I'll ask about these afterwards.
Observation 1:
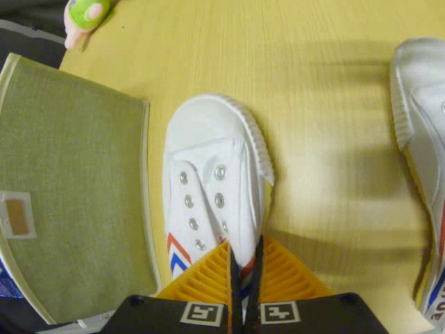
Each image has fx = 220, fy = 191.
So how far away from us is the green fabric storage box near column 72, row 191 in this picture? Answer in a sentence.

The scene depth at the green fabric storage box near column 72, row 191 is 173 millimeters.

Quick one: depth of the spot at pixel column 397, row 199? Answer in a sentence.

Seen from the camera, the spot at pixel column 397, row 199 lies at a depth of 118 millimeters.

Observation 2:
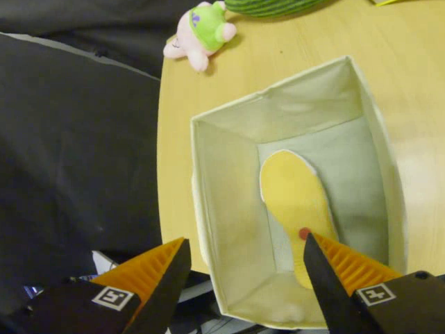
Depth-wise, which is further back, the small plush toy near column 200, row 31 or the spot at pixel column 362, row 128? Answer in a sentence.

Between the small plush toy near column 200, row 31 and the spot at pixel column 362, row 128, the more distant from the lens is the small plush toy near column 200, row 31.

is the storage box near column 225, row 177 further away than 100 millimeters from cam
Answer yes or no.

Yes.

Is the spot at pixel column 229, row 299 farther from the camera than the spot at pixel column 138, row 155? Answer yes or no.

No.

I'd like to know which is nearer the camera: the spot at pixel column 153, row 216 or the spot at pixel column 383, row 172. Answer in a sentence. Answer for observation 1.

Comparing how far the spot at pixel column 153, row 216 and the spot at pixel column 383, row 172 are from the camera, the nearer is the spot at pixel column 383, row 172.

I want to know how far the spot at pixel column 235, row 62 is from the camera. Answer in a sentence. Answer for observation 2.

Measured from the camera, the spot at pixel column 235, row 62 is 459 millimeters away.

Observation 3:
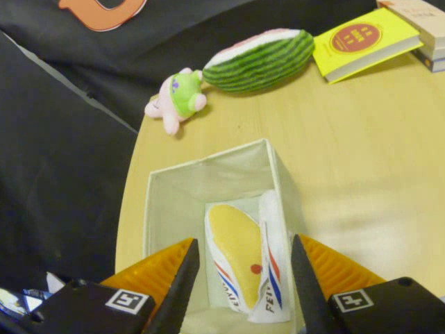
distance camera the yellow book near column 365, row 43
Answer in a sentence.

Along the camera's viewing axis, the yellow book near column 365, row 43 is 348 millimeters out.

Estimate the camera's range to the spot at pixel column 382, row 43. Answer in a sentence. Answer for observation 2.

The camera is separated from the spot at pixel column 382, row 43 by 256 millimeters.

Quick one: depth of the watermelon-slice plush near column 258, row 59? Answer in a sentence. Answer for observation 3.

Measured from the camera, the watermelon-slice plush near column 258, row 59 is 442 millimeters away.

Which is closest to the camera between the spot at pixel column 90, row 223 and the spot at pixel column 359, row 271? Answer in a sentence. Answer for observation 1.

Comparing the spot at pixel column 90, row 223 and the spot at pixel column 359, row 271, the smaller distance from the camera belongs to the spot at pixel column 359, row 271.

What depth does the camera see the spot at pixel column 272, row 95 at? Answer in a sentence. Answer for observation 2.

From the lens, the spot at pixel column 272, row 95 is about 221 millimeters away.

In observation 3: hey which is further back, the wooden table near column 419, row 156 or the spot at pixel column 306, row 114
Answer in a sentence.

Seen from the camera, of the wooden table near column 419, row 156 and the spot at pixel column 306, row 114 the further one is the spot at pixel column 306, row 114.

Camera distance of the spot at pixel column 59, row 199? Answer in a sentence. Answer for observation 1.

The distance from the camera to the spot at pixel column 59, row 199 comes out to 160 millimeters.

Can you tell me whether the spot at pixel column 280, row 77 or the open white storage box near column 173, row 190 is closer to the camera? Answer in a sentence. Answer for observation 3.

Depth-wise, of the spot at pixel column 280, row 77 and the open white storage box near column 173, row 190, the nearer is the open white storage box near column 173, row 190.

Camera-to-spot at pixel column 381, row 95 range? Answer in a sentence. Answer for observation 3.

The range from the camera to the spot at pixel column 381, row 95 is 373 millimeters.

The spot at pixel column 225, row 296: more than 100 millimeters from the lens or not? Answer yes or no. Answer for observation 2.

Yes.

